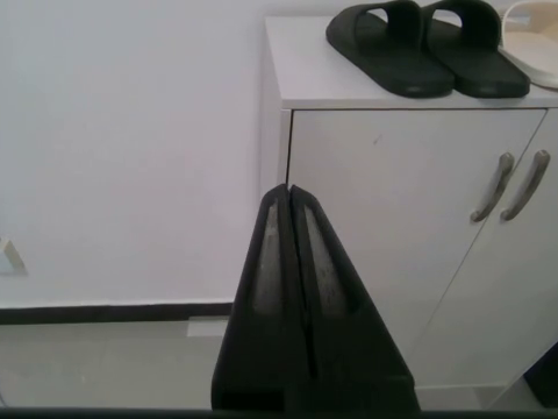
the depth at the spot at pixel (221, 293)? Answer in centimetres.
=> 90.5 cm or so.
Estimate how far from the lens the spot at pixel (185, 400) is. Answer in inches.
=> 31.1 in, roughly.
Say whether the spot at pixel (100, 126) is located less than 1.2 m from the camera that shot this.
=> yep
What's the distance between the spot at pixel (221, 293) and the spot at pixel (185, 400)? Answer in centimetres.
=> Approximately 24.4 cm.
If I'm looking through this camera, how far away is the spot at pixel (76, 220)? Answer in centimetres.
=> Depth: 71.0 cm.
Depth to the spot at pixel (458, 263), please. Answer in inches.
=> Roughly 19.4 in.
